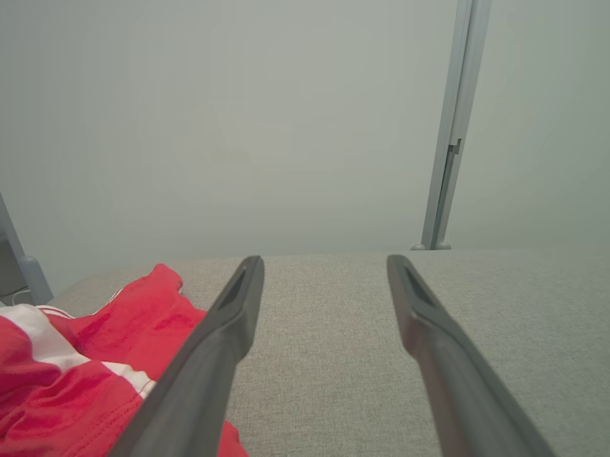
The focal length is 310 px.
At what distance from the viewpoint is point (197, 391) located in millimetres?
63

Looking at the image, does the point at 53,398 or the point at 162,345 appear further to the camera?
the point at 162,345

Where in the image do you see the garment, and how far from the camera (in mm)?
[21, 381], 181 mm

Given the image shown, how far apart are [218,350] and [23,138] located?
80.7cm

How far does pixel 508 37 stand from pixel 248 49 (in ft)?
1.72

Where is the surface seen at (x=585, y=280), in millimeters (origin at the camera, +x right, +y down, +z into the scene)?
(379, 70, 375)

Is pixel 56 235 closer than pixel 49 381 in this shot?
No

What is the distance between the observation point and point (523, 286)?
1.178 feet

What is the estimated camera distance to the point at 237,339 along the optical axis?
79 millimetres

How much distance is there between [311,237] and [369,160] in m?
0.22

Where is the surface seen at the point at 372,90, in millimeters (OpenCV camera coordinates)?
(138, -282, 632)

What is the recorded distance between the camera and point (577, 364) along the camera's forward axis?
24.2cm

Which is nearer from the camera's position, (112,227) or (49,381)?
(49,381)

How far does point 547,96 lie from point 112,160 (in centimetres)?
94.2

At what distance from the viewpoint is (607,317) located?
0.30 metres

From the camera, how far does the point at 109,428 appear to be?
16.8cm

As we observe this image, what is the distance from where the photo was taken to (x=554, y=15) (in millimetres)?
582

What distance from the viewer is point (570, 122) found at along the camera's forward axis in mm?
659
